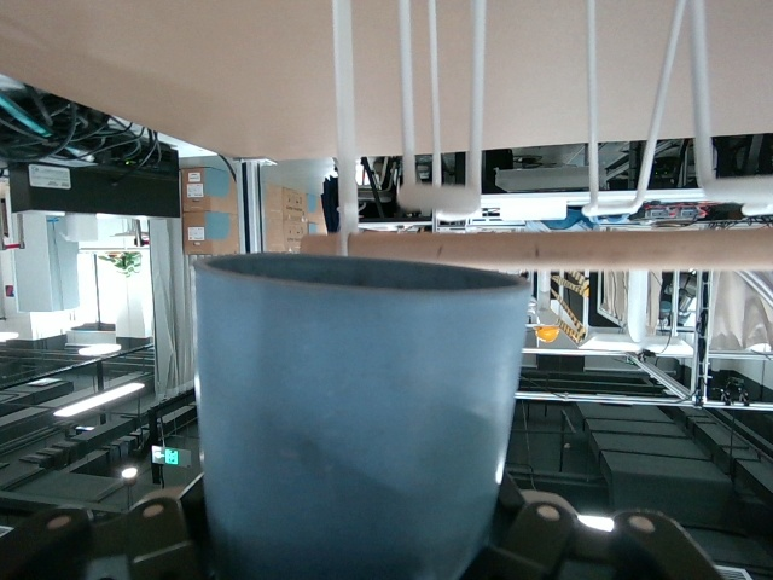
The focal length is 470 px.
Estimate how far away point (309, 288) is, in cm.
7.6
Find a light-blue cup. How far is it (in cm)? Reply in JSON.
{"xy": [352, 424], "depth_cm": 8.1}
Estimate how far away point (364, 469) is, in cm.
8.3
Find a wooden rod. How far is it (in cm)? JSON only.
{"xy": [605, 247], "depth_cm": 15.3}
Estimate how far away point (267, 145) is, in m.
0.784
